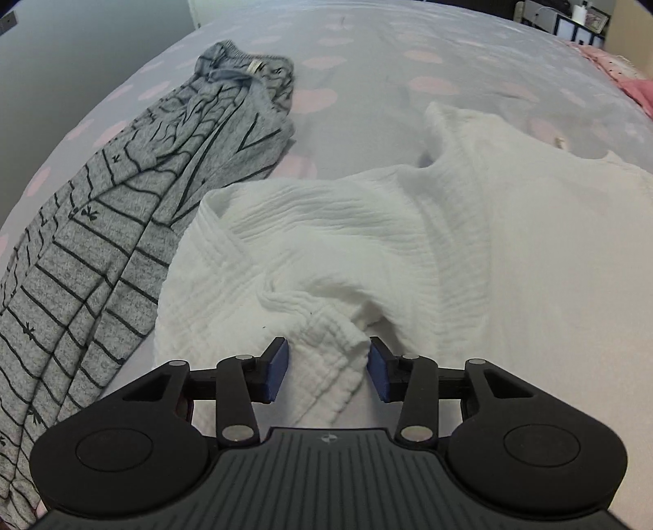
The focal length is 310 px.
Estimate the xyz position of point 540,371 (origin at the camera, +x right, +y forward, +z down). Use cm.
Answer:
(13.8, 15.5, 6.4)

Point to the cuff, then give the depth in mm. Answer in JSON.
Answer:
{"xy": [330, 367], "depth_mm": 148}

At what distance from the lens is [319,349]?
0.490 ft

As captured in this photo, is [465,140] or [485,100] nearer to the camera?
[465,140]

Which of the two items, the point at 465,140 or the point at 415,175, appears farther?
the point at 465,140

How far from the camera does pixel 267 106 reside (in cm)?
27.0

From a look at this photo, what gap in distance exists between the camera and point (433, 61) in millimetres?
412

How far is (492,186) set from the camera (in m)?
0.24

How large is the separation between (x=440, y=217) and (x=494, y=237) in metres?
0.07

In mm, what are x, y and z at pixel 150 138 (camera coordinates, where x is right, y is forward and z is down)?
(-192, 266, -144)

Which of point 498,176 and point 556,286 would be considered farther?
point 498,176

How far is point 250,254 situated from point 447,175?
131 millimetres

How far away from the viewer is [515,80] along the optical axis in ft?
1.28

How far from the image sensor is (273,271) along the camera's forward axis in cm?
16.9

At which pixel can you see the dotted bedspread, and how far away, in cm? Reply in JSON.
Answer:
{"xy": [367, 53], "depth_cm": 43.2}

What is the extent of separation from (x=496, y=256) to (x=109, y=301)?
29.0 centimetres

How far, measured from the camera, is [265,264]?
17.3cm

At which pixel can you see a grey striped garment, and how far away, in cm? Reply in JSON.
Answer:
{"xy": [123, 228], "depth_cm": 20.3}

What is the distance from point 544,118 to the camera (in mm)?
319

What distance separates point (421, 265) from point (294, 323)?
0.08 m
